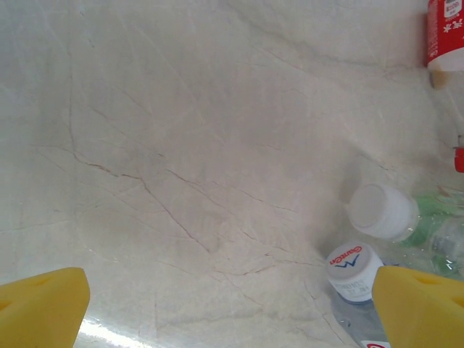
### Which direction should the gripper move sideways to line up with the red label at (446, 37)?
right

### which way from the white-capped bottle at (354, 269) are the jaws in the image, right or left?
left

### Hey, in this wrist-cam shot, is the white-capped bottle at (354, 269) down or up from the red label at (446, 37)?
down

